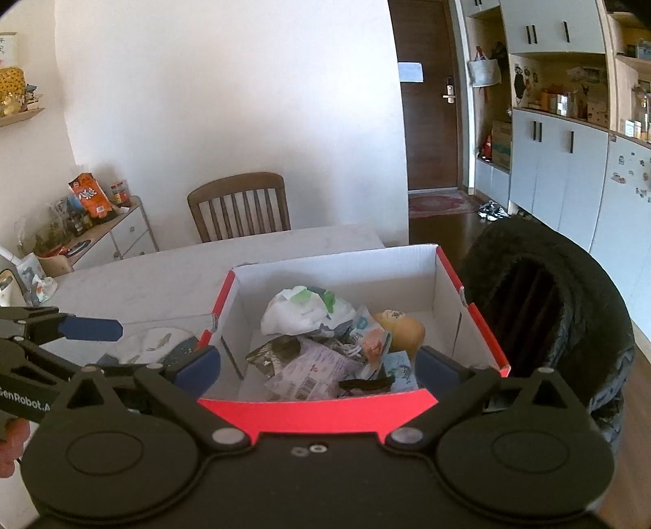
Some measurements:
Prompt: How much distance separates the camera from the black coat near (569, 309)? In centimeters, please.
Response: 36.7 cm.

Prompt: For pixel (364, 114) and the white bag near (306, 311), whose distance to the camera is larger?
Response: Pixel (364, 114).

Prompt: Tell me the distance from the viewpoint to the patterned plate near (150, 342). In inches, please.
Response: 17.9 in.

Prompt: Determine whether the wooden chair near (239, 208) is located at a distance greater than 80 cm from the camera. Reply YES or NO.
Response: YES.

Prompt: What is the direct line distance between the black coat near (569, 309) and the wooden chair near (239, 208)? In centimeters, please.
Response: 130.3 cm.

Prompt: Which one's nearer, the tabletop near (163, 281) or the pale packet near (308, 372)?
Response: The pale packet.

